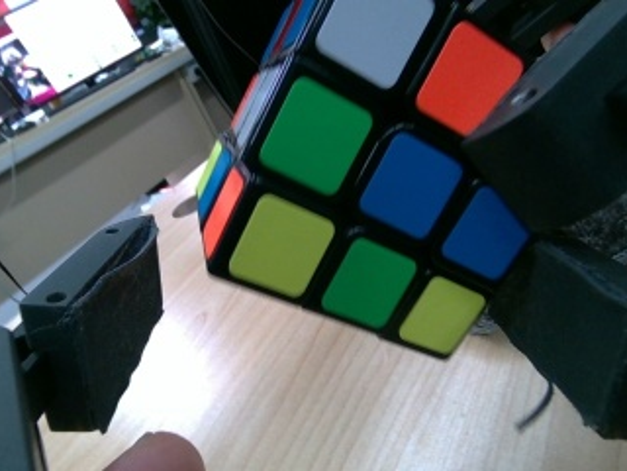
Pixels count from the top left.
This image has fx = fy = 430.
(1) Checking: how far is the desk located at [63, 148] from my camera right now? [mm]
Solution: 1420 mm.
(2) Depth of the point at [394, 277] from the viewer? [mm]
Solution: 101 mm.
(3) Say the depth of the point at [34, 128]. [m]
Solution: 1.348 m.
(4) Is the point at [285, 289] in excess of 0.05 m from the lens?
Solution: Yes.
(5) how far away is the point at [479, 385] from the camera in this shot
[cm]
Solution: 18.3 cm.
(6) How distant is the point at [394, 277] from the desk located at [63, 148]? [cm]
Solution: 162.3 cm.
